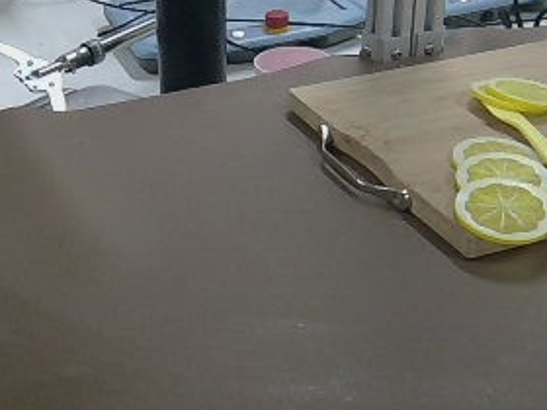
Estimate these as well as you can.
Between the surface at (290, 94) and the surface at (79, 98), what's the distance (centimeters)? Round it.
29 cm.
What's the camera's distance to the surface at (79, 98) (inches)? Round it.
36 in.
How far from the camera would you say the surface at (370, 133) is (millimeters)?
654 mm.
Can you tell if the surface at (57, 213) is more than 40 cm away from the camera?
Yes.
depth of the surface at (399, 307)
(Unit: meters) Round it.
0.51 m.
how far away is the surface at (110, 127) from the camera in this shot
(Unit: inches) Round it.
28 in.
